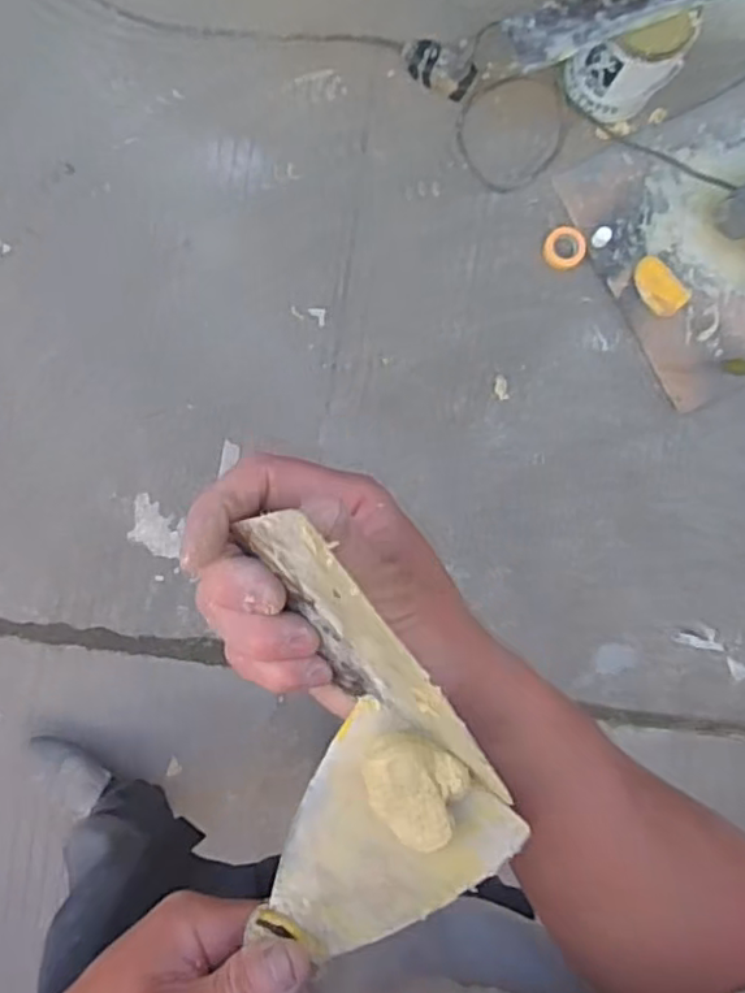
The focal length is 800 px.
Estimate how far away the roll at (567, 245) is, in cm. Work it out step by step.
Edges: (541, 248), (588, 248)
Actual size ≈ 7.9 cm
Size in the image = 588 - 541 = 47 px
Depth = focal length · actual size / size in the image = 800 · 7.9 / 47 = 134.5 cm
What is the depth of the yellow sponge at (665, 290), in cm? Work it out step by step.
Edges: (638, 262), (680, 312)
Actual size ≈ 11.0 cm
Size in the image = √((680 - 638)² + (312 - 262)²) = 65 px
Depth = focal length · actual size / size in the image = 800 · 11.0 / 65 = 135.4 cm
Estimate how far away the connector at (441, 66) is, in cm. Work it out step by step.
Edges: (405, 68), (479, 68)
Actual size ≈ 12.3 cm
Size in the image = 479 - 405 = 74 px
Depth = focal length · actual size / size in the image = 800 · 12.3 / 74 = 133.0 cm
